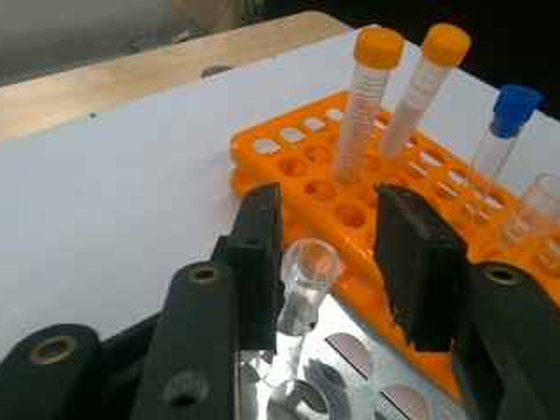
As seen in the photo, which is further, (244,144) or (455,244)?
(244,144)

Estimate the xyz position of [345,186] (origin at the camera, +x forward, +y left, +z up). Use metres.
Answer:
(0.217, -0.038, 0.013)

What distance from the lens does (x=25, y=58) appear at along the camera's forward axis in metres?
1.521

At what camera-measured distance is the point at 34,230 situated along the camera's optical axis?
0.225m

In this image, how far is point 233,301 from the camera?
6.3 cm

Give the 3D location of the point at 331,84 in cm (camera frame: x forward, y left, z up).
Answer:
(39.0, -5.3, 12.9)

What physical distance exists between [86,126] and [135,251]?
12.5cm

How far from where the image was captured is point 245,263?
0.242ft

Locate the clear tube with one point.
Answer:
(305, 284)

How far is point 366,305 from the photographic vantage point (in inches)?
7.58

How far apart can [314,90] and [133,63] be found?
191 millimetres

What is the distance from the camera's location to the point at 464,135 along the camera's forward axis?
36.2 cm

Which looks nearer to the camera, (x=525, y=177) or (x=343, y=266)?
(x=343, y=266)

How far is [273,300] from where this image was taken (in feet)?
0.252

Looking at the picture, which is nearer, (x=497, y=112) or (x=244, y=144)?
(x=497, y=112)

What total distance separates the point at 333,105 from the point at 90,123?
18.6cm

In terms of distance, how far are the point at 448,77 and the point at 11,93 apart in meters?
0.449

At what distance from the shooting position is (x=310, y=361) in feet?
0.404
